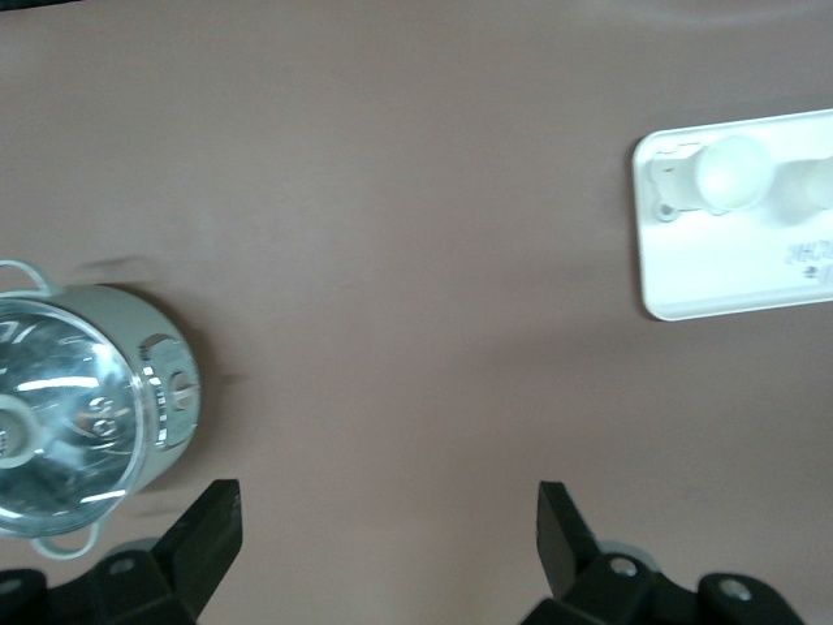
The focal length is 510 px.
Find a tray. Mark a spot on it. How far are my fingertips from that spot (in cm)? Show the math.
Where the fingertips would meet: pixel (388, 508), depth ≈ 16.4 cm
Tray: pixel (729, 280), depth ≈ 60.1 cm
Forward = object depth − fingertip depth = 60.1 − 16.4 = 43.7 cm
Right of the fingertips ≈ 38.1 cm
Down from the fingertips ≈ -10.7 cm
Straight-line distance = √(forward² + right² + down²) = √(43.7² + 38.1² + (-10.7)²) = 59.0 cm
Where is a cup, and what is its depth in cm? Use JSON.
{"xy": [729, 173], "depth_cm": 51.5}
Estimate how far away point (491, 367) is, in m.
0.62
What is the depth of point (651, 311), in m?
0.60
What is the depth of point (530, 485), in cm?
63.6
